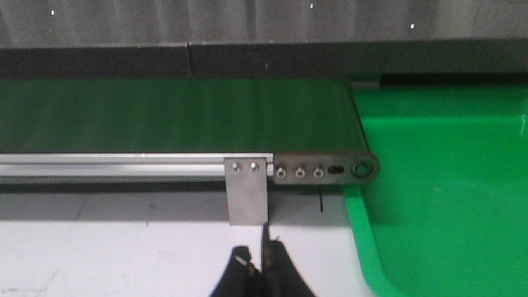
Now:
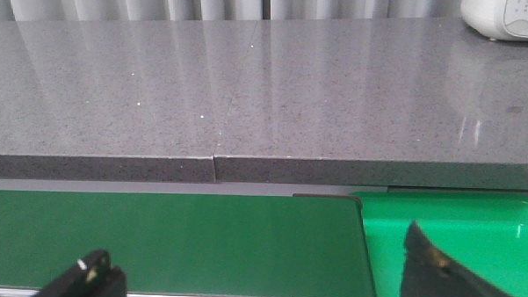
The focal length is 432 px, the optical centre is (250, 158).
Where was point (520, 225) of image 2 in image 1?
[523, 116]
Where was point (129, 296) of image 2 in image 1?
[86, 158]
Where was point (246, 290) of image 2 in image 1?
[221, 148]
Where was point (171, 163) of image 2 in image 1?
[141, 54]
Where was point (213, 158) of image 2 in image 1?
[187, 46]
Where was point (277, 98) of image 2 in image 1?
[259, 6]
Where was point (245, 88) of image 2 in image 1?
[225, 0]
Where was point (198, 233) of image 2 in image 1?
[168, 108]
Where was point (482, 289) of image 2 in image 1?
on the gripper
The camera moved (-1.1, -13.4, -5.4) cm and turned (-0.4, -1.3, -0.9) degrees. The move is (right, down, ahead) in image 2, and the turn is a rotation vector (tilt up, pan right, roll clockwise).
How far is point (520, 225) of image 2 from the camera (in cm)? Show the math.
In image 1: (523, 116)
Lens distortion: small
Corrected for the turn = (523, 116) rotated by (0.4, 1.3, 0.9) degrees = (538, 117)
Parallax in y = 117 - 225 = -108 px
Pixels from centre = 117 - 158 = -41 px
Depth = (focal length · move down - pixels from centre · move ahead) / parallax = (432 · (-13.4) - (-41) · (-5.4)) / (-108) = (-5788.8 - 221.4) / (-108) = -6010.2 / (-108) = 55.6 cm
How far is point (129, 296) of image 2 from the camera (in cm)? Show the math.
In image 1: (86, 158)
Lens distortion: small
Corrected for the turn = (86, 158) rotated by (0.4, 1.3, 0.9) degrees = (97, 153)
Parallax in y = 153 - 296 = -143 px
Pixels from centre = 153 - 158 = -5 px
Depth = (focal length · move down - pixels from centre · move ahead) / parallax = (432 · (-13.4) - (-5) · (-5.4)) / (-143) = (-5788.8 - 27) / (-143) = -5815.8 / (-143) = 40.7 cm
